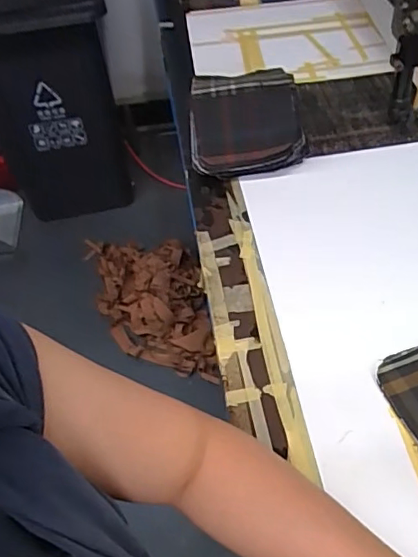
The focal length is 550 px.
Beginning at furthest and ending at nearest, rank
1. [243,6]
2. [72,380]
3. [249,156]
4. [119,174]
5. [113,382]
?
[119,174]
[243,6]
[249,156]
[113,382]
[72,380]

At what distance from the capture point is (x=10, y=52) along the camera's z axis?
50.75 inches

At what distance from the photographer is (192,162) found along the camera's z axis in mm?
735

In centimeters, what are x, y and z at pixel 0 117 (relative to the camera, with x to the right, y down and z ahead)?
(-54.0, -41.8, 150.1)

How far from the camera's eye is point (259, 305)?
1.974ft

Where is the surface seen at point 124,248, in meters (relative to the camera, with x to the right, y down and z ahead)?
(-0.246, -0.086, 1.639)

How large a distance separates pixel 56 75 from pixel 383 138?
93.1 cm

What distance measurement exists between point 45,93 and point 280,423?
46.81 inches

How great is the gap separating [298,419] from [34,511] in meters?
0.313

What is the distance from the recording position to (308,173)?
75.8 centimetres

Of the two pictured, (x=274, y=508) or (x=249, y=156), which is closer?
(x=274, y=508)

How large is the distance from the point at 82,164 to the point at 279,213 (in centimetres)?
103.1

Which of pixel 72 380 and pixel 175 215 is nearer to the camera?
pixel 72 380

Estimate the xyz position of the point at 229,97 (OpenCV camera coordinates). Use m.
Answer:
(0.028, -0.233, 0.719)

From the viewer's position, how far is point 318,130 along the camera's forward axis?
2.619 ft

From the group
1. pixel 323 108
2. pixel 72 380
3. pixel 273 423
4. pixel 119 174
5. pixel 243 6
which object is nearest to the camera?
pixel 72 380

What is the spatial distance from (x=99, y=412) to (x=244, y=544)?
0.527 feet

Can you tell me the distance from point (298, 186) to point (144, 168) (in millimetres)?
1125

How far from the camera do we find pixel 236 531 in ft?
1.332

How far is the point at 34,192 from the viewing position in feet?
5.693

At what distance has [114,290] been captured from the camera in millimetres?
1528

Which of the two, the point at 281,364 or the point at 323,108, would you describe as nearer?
the point at 281,364

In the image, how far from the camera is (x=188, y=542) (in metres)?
1.066
